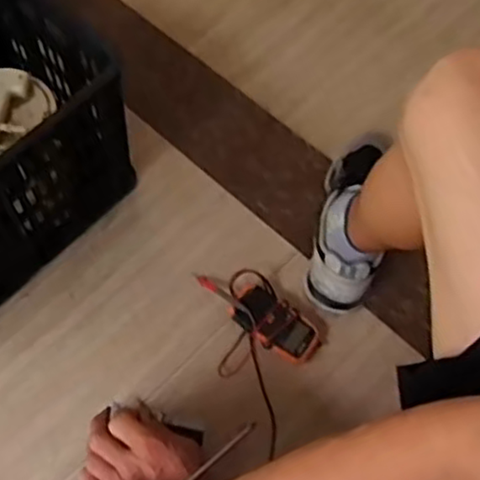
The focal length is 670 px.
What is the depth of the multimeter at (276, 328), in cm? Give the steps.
Edge pixels: (240, 293), (312, 356)
True size ≈ 12.9 cm
Size in pixels = √((312 − 240)² + (356 − 293)²) = 96 px
Depth = focal length × true size / size in pixels = 670 × 12.9 / 96 = 90.0 cm
